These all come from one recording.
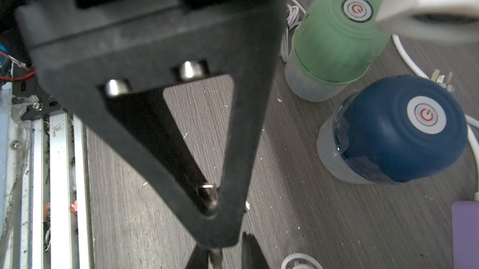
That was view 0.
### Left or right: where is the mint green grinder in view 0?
right

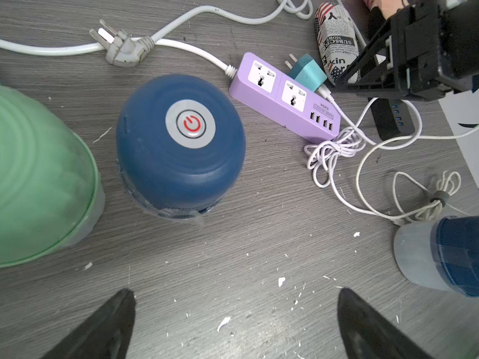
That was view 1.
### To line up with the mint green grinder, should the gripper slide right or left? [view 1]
left

